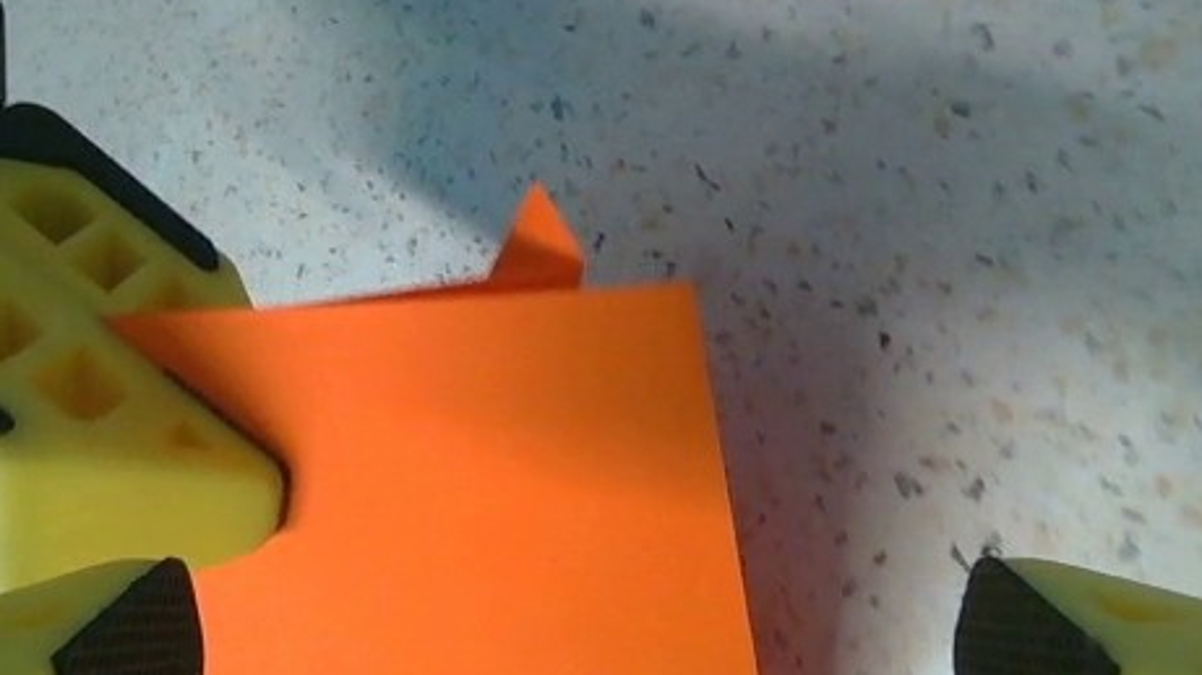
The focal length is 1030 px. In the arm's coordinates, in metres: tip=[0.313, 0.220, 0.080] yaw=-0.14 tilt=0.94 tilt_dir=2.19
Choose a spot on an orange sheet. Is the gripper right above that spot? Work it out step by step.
Orange sheet: at (486, 639)
Going straight down, the gripper lands at: (924, 531)
Gap right in the picture: about -0.044 m
Gap up in the picture: about -0.013 m
Picture right, in the arm's axes = (cos(yaw), sin(yaw)) = (cos(-0.14), sin(-0.14)) = (0.990, -0.140)
Picture up, in the arm's axes = (-sin(yaw), cos(yaw)) = (0.140, 0.990)
Move = gap right * picture right + gap up * picture up = -0.044 * (0.990, -0.140) + (-0.013) * (0.140, 0.990) = (-0.045, -0.007) m
New position = tip + move = (0.313, 0.220) + (-0.045, -0.007) = (0.268, 0.213) m
Distance to move = sqrt((-0.045)^2 + (-0.007)^2) = 0.046 m
Lined up (within 0.02 m)? 0.046 >= 0.02, so no
